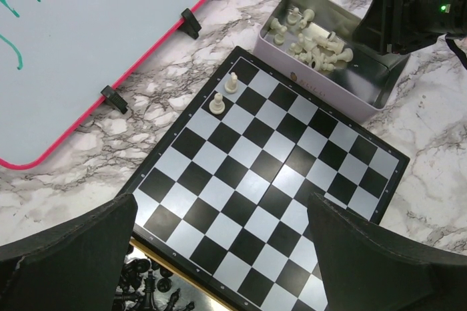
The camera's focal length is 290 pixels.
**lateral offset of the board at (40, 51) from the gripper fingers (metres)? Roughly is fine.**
0.19 m to the left

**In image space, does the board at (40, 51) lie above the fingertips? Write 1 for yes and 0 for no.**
1

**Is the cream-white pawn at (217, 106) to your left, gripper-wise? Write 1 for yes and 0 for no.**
1

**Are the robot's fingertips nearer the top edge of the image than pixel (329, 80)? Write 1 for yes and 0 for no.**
0

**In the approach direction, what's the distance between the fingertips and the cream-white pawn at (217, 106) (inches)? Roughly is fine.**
8 in

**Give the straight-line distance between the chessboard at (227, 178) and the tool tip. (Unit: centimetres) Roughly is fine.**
20 cm

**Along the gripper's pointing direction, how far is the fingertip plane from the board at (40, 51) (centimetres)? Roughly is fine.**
20 cm

